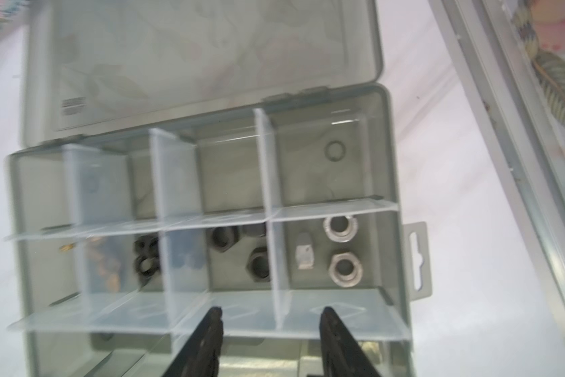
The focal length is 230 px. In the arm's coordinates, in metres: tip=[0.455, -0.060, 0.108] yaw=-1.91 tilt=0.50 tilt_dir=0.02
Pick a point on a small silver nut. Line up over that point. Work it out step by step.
Small silver nut: pixel (345, 268)
Where the gripper would land: (292, 259)
Offset right in the image ≈ 0.042 m
Offset up in the image ≈ -0.004 m
Image right, in the arm's axes = (cos(yaw), sin(yaw)) = (cos(-1.91), sin(-1.91)) = (-0.333, -0.943)
Image up, in the arm's axes = (-sin(yaw), cos(yaw)) = (0.943, -0.333)
Move = offset right × image right + offset up × image up = 0.042 × (-0.333, -0.943) + (-0.004) × (0.943, -0.333) = (-0.018, -0.038) m
Goal = tip + move = (0.455, -0.060) + (-0.018, -0.038) = (0.437, -0.098) m
Distance to move = √((-0.018)² + (-0.038)²) = 0.042 m
Lined up already (within 0.02 m)? 0.042 ≥ 0.02, so no
